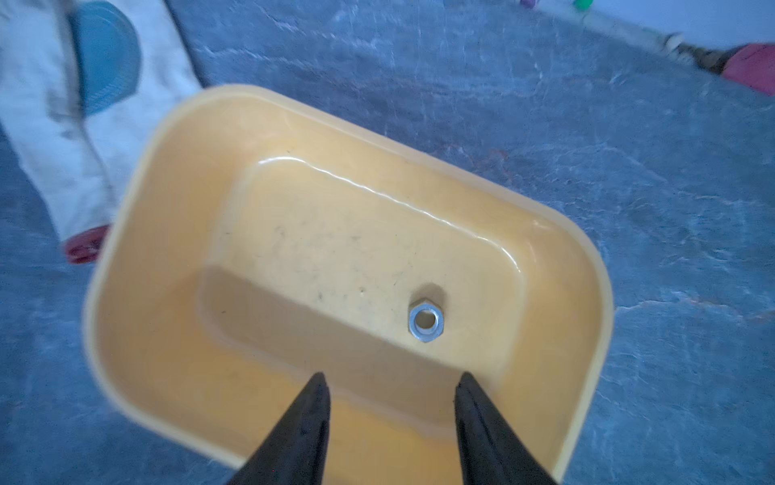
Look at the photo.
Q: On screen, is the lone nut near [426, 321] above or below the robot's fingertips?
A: In the photo, the lone nut near [426, 321] is above the robot's fingertips.
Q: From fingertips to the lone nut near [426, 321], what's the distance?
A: That's about 94 mm.
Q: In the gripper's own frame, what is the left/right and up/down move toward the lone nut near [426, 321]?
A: Shift 25 mm right and 44 mm down.
